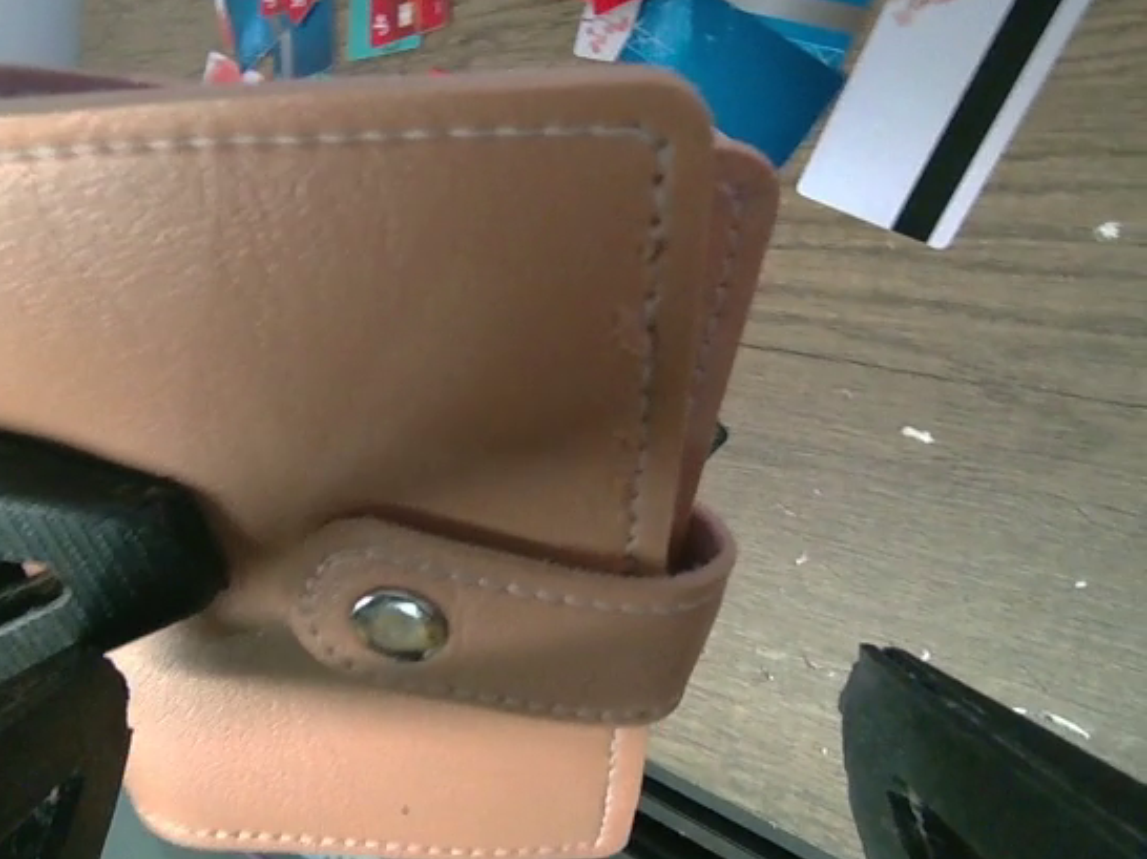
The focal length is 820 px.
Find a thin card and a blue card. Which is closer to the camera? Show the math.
Thin card: pixel (971, 32), depth ≈ 25.1 cm
Blue card: pixel (765, 87), depth ≈ 29.3 cm
Compare the depths: 25.1 < 29.3
Closer: thin card
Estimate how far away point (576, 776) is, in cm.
10.2
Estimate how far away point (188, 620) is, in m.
0.10
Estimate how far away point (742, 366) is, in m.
0.30
